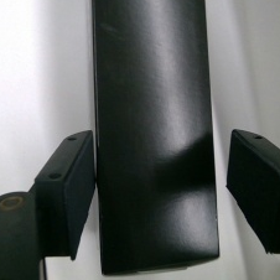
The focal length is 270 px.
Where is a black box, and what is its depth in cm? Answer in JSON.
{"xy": [155, 106], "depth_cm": 8.9}
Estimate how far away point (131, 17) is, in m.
0.090
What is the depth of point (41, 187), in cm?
6.5
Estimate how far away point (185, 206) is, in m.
0.087
